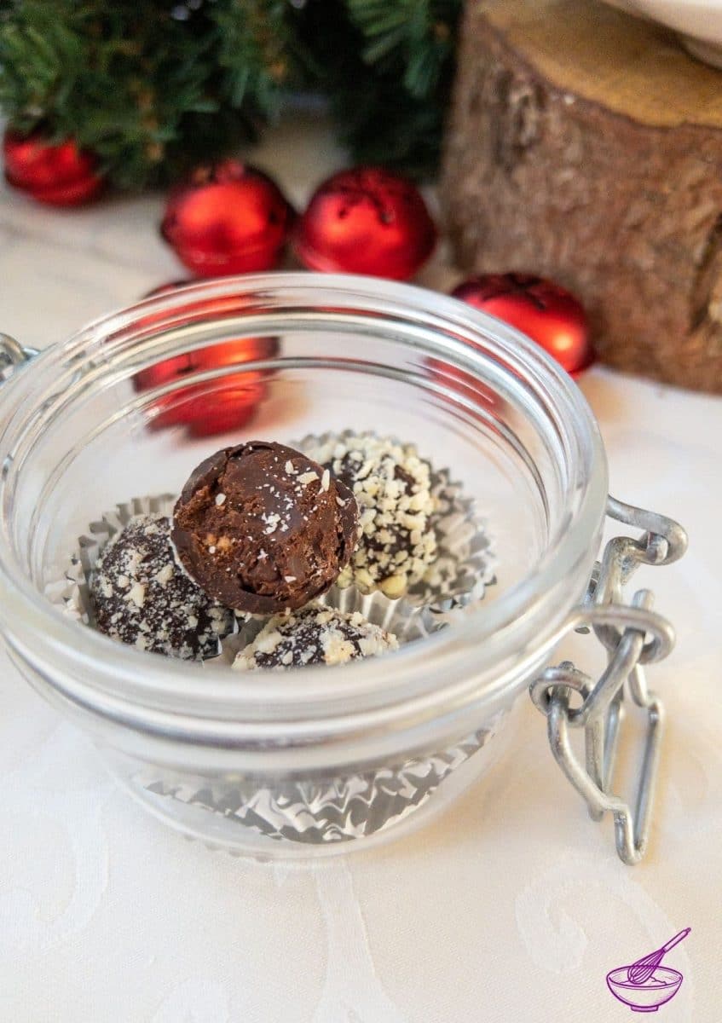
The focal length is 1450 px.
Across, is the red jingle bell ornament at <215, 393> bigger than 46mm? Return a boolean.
False

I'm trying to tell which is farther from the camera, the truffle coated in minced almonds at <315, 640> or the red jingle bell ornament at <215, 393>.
The red jingle bell ornament.

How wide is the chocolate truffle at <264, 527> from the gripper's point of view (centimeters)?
~2.6cm.

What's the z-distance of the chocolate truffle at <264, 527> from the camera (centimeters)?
~21.5cm.

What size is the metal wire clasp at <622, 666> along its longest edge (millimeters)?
~53mm.

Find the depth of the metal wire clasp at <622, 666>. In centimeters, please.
~20.2cm.

